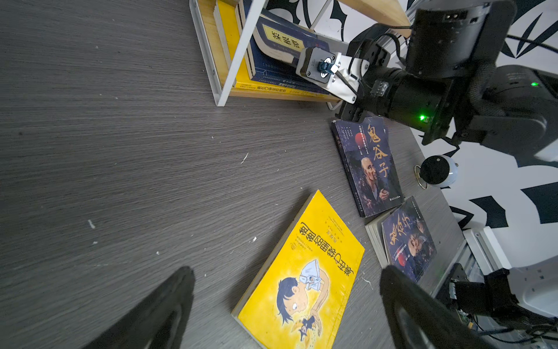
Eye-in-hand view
please estimate depth for the point at (473, 300)
Roughly is fine.
Answer: 17 inches
is the point at (492, 276) further away than 8 inches from cam
Answer: yes
does the point at (126, 65) sit further than 20 inches away from the lens
Answer: no
If I'm looking through this camera, how far away is the point at (517, 322)? Roughly is fine.
Answer: 15 inches
The point at (280, 178) is how far from the camera? Roughly is fine.
Answer: 13 inches
How far off is the point at (141, 251) from whoever took this picture? Roughly is fine.
Answer: 8 inches
Taking 4 inches as the threshold, is the point at (115, 270) beyond it from the camera?
Answer: yes
